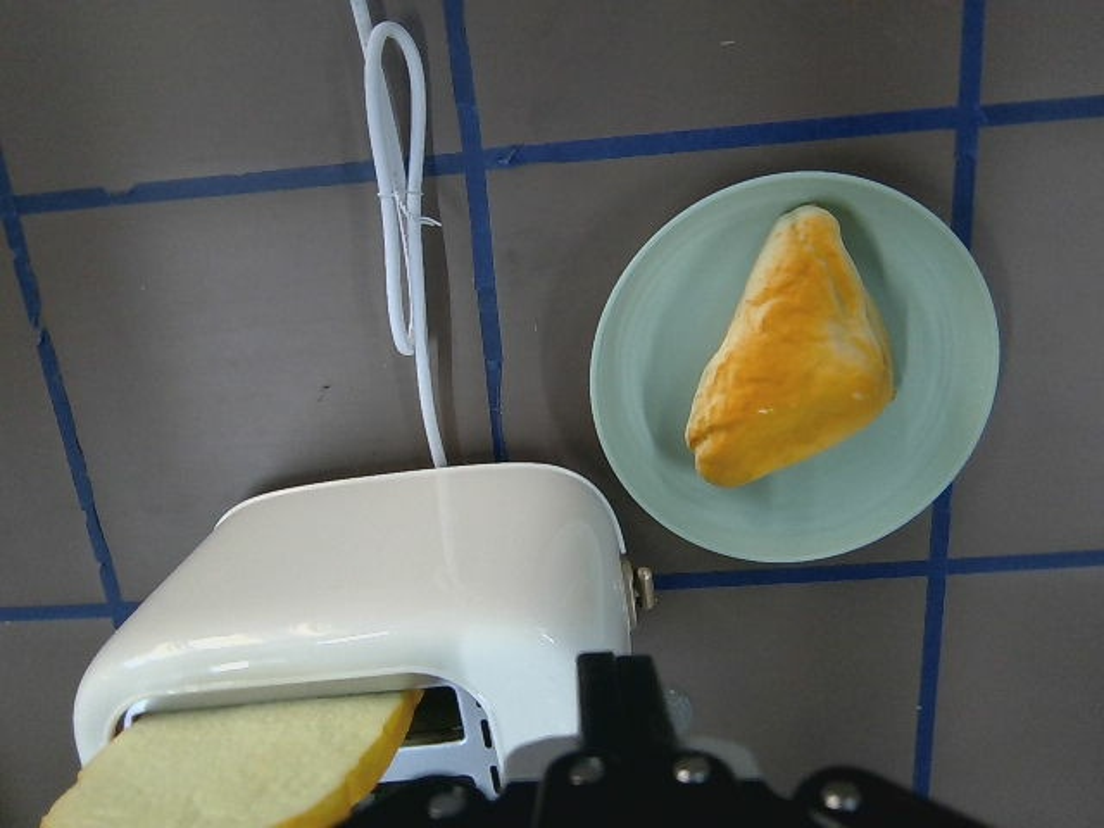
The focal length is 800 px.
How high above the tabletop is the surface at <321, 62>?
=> Its height is 0.0 cm.
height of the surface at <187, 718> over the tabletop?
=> Its height is 16.1 cm.
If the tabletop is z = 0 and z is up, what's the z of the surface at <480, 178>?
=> It's 0.0 cm up.
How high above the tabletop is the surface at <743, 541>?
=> It's 1.8 cm up.
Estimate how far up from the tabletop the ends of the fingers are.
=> I'd estimate 27.6 cm.
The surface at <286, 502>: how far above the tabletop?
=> Its height is 3.1 cm.
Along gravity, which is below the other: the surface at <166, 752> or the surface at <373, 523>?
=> It's the surface at <373, 523>.
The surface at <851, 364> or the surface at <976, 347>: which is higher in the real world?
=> It's the surface at <851, 364>.
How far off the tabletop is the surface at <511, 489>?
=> Its height is 4.5 cm.
